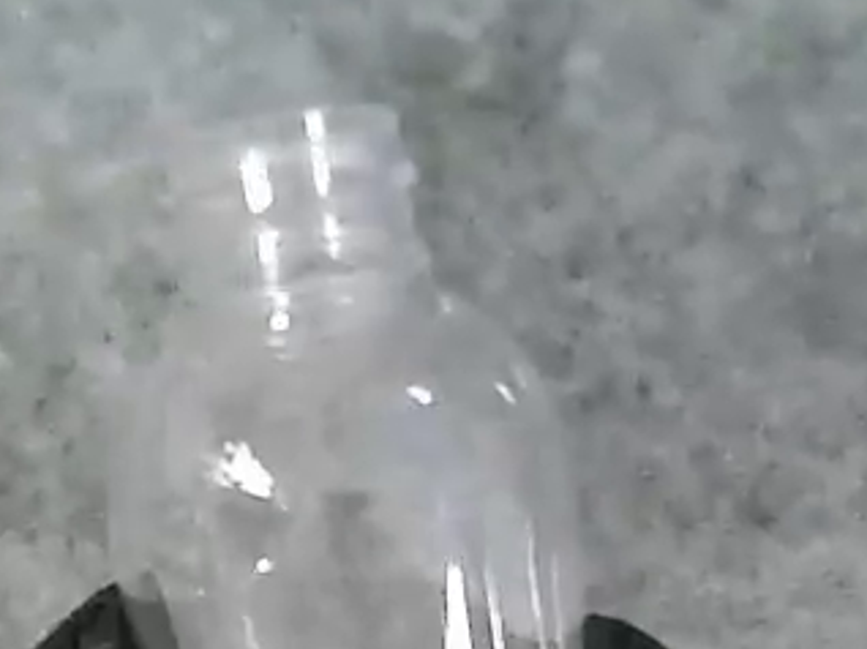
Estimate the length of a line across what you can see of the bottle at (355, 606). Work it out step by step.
True size ~ 4.7 cm
Endpoints: (134, 620), (578, 592)
Size in the image = sqrt((578 - 134)**2 + (620 - 592)**2) = 445 px
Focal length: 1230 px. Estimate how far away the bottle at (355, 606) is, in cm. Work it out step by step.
Depth = focal length * true size / size in the image = 1230 * 4.7 / 445 = 13.0 cm
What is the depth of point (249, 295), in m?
0.118
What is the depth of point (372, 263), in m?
0.117
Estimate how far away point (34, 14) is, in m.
0.112
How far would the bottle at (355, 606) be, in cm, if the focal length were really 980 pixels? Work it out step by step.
Depth = focal length * true size / size in the image = 980 * 4.7 / 445 = 10.4 cm
